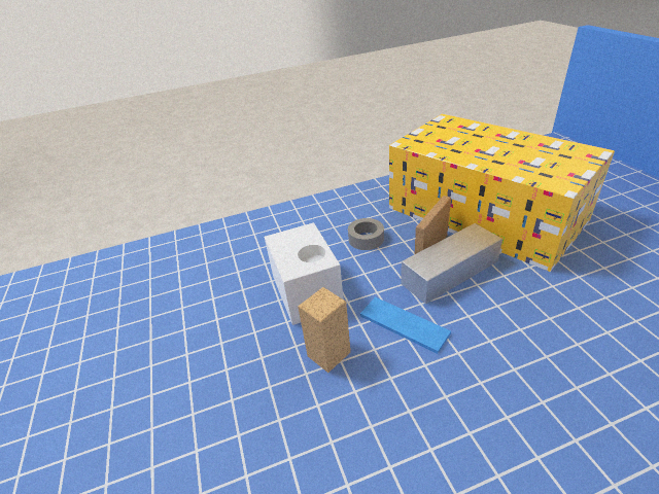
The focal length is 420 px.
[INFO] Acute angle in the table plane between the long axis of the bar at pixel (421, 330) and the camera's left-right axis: 37 deg
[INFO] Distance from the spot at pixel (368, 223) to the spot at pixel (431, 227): 10.7 cm
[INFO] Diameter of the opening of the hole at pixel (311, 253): 3.2 cm
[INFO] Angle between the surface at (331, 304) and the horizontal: 1 deg
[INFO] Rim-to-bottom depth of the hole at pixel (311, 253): 1.5 cm
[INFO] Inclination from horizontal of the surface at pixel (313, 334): 90 deg
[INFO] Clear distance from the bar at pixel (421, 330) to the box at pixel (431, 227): 7.6 cm
